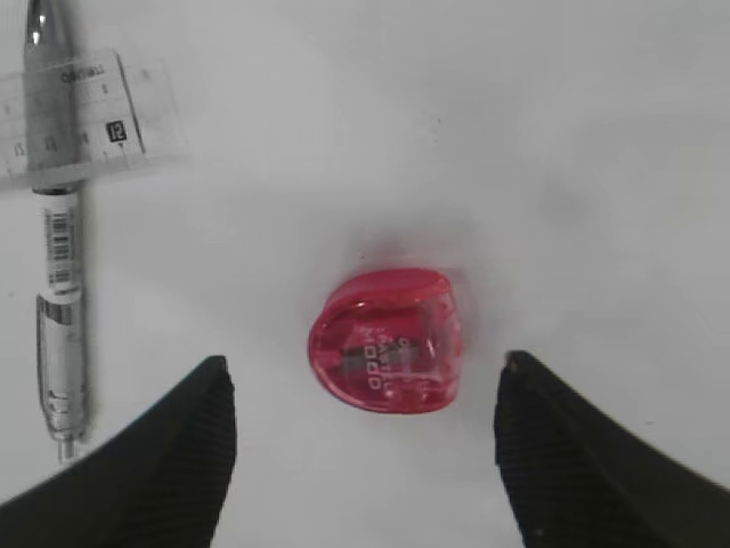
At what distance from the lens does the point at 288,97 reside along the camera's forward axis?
148 millimetres

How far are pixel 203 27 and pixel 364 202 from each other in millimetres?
61

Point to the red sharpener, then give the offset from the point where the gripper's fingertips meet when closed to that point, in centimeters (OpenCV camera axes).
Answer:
(388, 338), offset (0.7, -0.3, 2.5)

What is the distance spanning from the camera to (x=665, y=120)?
0.437ft

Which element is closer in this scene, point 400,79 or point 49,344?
point 400,79

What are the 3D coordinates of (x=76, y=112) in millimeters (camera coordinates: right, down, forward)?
(-75, -36, 147)

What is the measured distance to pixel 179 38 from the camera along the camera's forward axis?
0.148m

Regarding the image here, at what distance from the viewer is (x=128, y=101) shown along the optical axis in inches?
5.65

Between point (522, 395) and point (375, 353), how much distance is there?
0.053 m

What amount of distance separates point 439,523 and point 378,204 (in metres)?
0.106

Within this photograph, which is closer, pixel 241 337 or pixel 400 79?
pixel 400 79

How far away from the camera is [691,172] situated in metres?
0.136

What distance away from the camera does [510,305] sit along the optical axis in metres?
0.154

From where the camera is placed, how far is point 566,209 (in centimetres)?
14.4

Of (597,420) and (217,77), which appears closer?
(597,420)

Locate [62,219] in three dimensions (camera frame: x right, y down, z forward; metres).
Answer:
(-0.087, -0.009, 0.161)

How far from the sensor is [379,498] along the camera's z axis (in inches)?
7.15

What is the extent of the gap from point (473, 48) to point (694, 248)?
74mm
